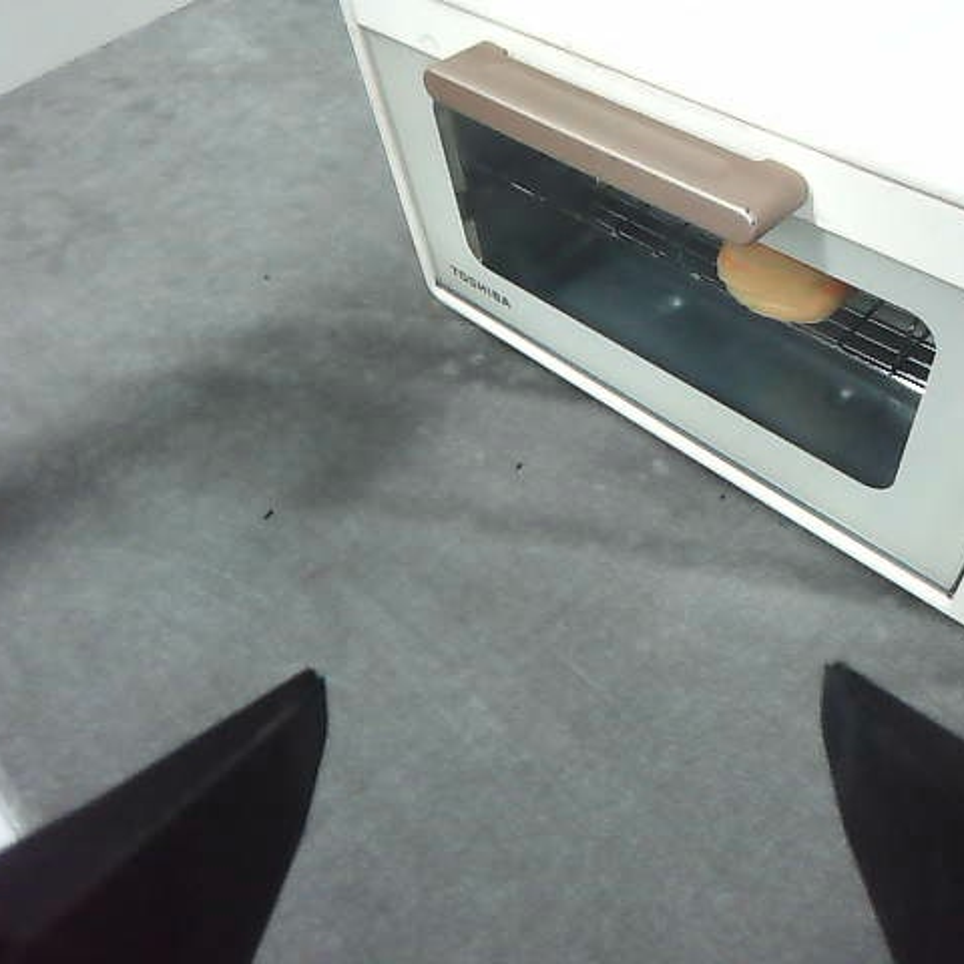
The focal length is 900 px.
After going 9.7cm forward, am I still short of the oven at 818,260? (yes/no)
yes

Should the jaws be shifted right to match up with the oven at 818,260? (yes/no)
yes

Say whether I should move up or down, in my camera's view, to point at the oven at 818,260.
Go up.

